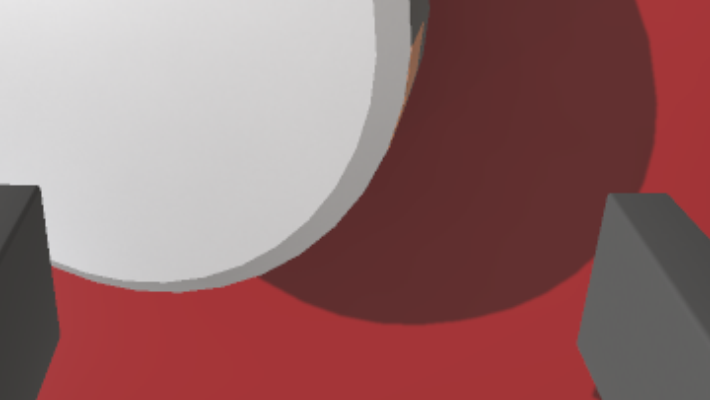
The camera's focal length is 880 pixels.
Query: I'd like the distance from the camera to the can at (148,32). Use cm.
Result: It's about 11.8 cm away.
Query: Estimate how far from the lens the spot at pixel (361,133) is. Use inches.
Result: It's about 4.7 in away.
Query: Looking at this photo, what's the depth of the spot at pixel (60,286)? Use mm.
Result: Looks like 182 mm.
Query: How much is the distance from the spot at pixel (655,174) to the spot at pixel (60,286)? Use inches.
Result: approx 4.7 in
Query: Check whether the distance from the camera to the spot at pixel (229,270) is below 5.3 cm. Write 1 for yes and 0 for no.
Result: 0
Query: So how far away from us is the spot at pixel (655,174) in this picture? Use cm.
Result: 15.1 cm.
